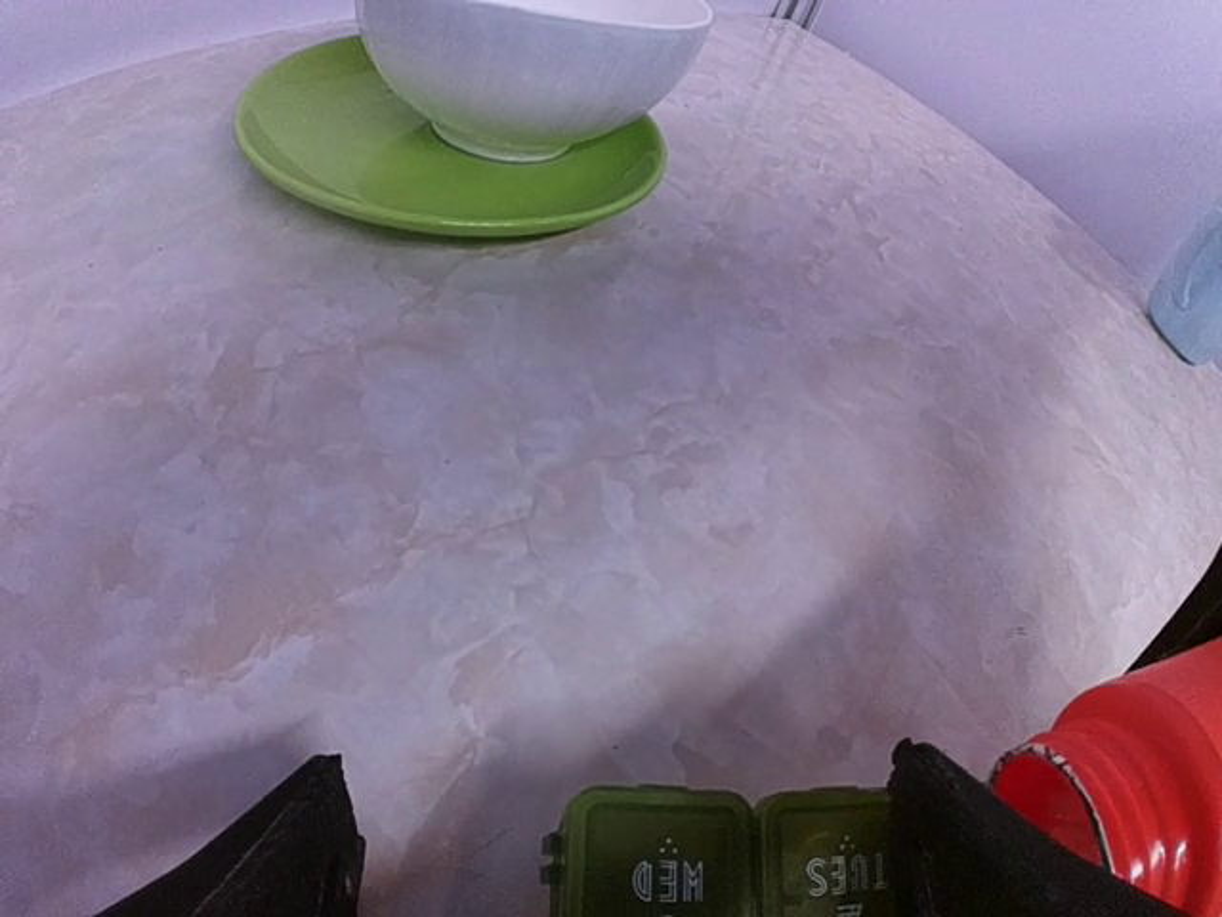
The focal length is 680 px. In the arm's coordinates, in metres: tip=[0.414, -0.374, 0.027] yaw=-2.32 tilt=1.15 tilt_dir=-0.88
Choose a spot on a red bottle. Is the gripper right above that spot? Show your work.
Red bottle: pixel (1121, 782)
Going straight down, the gripper lands at: (621, 793)
Offset right in the image ≈ 0.060 m
Offset up in the image ≈ -0.014 m
Image right, in the arm's axes = (cos(yaw), sin(yaw)) = (cos(-2.32), sin(-2.32)) = (-0.681, -0.732)
Image up, in the arm's axes = (-sin(yaw), cos(yaw)) = (0.732, -0.681)
Move = offset right × image right + offset up × image up = 0.060 × (-0.681, -0.732) + (-0.014) × (0.732, -0.681) = (-0.051, -0.034) m
Goal = tip + move = (0.414, -0.374) + (-0.051, -0.034) = (0.363, -0.408) m
Length of the move = √((-0.051)² + (-0.034)²) = 0.061 m
Lined up (within 0.02 m)? 0.061 ≥ 0.02, so no
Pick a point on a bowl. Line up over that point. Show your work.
Bowl: pixel (516, 81)
Going straight down, the gripper lands at: (621, 793)
Offset right in the image ≈ -0.035 m
Offset up in the image ≈ 0.164 m
Image right, in the arm's axes = (cos(yaw), sin(yaw)) = (cos(-2.32), sin(-2.32)) = (-0.681, -0.732)
Image up, in the arm's axes = (-sin(yaw), cos(yaw)) = (0.732, -0.681)
Move = offset right × image right + offset up × image up = -0.035 × (-0.681, -0.732) + 0.164 × (0.732, -0.681) = (0.144, -0.086) m
Goal = tip + move = (0.414, -0.374) + (0.144, -0.086) = (0.558, -0.460) m
Length of the move = √(0.144² + (-0.086)²) = 0.168 m
Already lined up (within 0.02 m)? 0.168 ≥ 0.02, so no
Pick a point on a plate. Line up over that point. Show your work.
Plate: pixel (325, 128)
Going straight down, the gripper lands at: (621, 793)
Offset right in the image ≈ -0.098 m
Offset up in the image ≈ 0.192 m
Image right, in the arm's axes = (cos(yaw), sin(yaw)) = (cos(-2.32), sin(-2.32)) = (-0.681, -0.732)
Image up, in the arm's axes = (-sin(yaw), cos(yaw)) = (0.732, -0.681)
Move = offset right × image right + offset up × image up = -0.098 × (-0.681, -0.732) + 0.192 × (0.732, -0.681) = (0.207, -0.059) m
Goal = tip + move = (0.414, -0.374) + (0.207, -0.059) = (0.621, -0.433) m
Length of the move = √(0.207² + (-0.059)²) = 0.215 m
Already lined up (within 0.02 m)? 0.215 ≥ 0.02, so no
